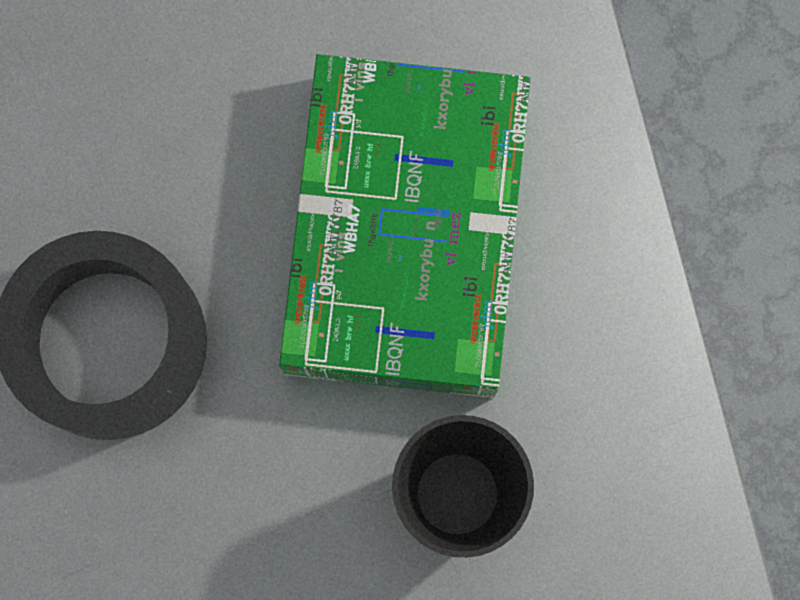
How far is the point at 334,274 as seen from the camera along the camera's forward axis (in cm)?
100.4

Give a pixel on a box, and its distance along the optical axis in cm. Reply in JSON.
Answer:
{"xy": [405, 226], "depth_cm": 100.7}

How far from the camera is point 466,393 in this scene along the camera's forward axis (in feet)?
3.397

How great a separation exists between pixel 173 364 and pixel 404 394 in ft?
0.426

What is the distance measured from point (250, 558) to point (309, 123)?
235 millimetres

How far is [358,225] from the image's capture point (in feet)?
3.306

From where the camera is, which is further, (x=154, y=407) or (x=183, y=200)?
(x=183, y=200)

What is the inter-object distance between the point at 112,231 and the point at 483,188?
8.21 inches

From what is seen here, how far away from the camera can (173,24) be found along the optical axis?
1.074 metres

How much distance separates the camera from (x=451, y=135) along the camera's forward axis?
39.93 inches

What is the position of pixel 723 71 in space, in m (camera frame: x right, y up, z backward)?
(0.323, 0.228, -1.923)

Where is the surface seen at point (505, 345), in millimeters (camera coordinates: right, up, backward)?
(58, -25, -1049)

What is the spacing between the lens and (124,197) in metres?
1.061

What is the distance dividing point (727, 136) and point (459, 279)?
38.15 inches

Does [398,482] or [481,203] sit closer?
[398,482]

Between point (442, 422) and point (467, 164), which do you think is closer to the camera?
point (442, 422)

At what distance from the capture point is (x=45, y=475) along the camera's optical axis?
40.92 inches

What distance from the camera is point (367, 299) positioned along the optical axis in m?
1.002
